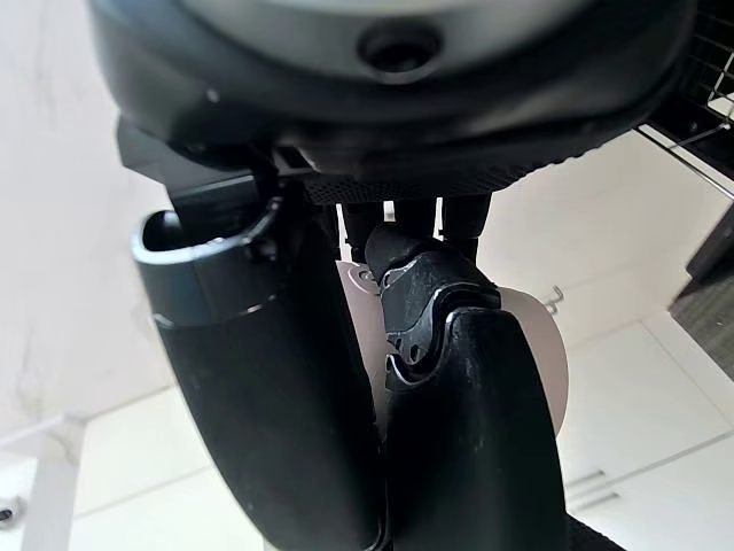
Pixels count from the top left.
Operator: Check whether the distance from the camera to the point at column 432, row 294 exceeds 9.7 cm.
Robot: No
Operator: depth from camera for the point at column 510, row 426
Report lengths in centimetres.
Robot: Looks like 7.0 cm.
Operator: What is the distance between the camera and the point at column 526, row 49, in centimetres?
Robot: 4.5 cm, roughly.
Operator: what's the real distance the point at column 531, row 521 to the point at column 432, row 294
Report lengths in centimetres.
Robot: Straight line: 4.8 cm.
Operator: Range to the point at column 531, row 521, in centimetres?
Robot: I'd say 6.8 cm.
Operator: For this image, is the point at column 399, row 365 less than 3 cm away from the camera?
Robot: No
